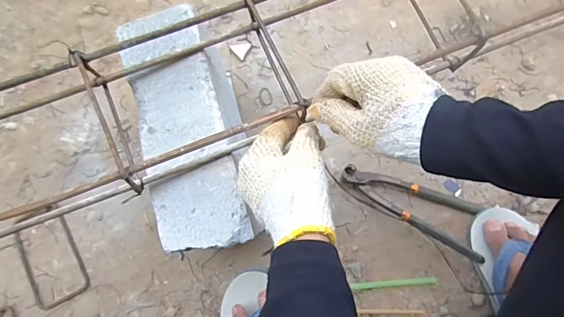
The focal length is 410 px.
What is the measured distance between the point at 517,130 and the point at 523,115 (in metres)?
0.01

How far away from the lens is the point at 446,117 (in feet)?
0.96

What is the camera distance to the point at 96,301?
1.883 ft

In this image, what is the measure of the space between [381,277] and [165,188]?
342 millimetres

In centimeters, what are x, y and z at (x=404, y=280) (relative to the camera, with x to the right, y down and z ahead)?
(17.7, 17.6, 58.7)

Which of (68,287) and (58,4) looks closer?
(68,287)

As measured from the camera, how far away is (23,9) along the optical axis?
0.71m

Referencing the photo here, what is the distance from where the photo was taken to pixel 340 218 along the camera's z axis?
60.8cm

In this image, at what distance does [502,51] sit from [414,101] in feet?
1.61

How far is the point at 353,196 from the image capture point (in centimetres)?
61.4

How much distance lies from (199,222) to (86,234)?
0.26 meters

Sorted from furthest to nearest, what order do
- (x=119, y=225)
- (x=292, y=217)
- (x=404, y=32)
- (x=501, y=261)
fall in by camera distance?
(x=404, y=32), (x=119, y=225), (x=501, y=261), (x=292, y=217)

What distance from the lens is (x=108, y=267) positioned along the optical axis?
0.59 meters

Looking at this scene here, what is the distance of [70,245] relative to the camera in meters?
0.59

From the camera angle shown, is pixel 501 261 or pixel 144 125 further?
pixel 501 261

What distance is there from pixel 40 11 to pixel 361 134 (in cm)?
66.9

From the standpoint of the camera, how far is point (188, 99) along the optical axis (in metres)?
0.46

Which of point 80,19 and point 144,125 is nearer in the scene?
point 144,125

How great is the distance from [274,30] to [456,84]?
320 mm

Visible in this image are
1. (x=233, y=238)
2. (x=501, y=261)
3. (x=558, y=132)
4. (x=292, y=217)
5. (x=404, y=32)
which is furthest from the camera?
(x=404, y=32)

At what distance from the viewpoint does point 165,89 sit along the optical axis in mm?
460

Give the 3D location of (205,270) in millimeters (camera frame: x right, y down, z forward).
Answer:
(-111, 163, 590)

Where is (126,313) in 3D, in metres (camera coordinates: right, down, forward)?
(-0.219, 0.219, 0.573)
